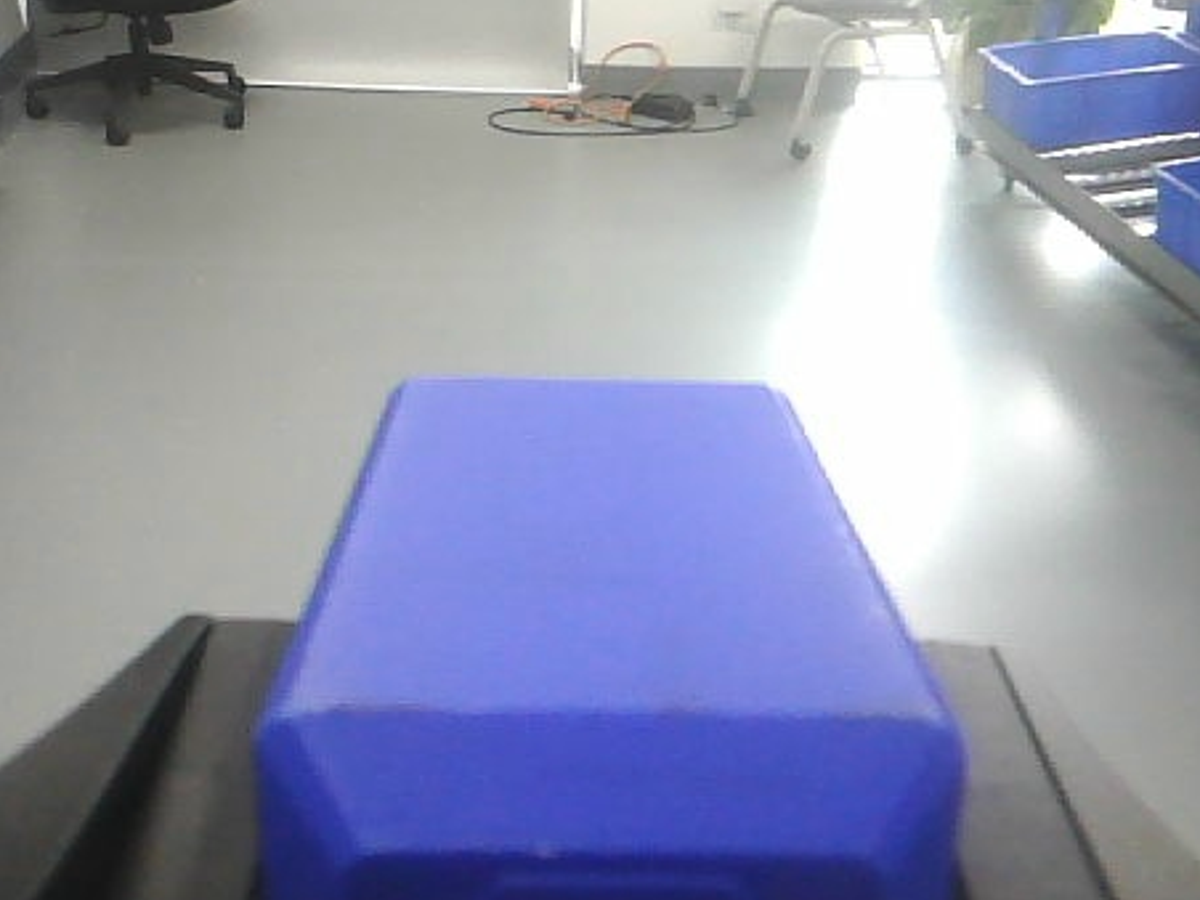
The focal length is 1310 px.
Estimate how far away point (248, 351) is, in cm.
243.8
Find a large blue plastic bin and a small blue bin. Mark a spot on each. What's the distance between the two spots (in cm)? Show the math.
Large blue plastic bin: at (609, 739), depth ~ 7.6 cm
Small blue bin: at (1087, 88), depth ~ 293.6 cm
Offset in the image plane ~ 142.0 cm
Depth offset = 293.6 - 7.6 = 286.0 cm
Distance = sqrt(offset in the image plane**2 + depth offset**2) = sqrt(142.0**2 + 286.0**2) = 319.3 cm
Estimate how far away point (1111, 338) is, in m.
2.58
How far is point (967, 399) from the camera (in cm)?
235.1
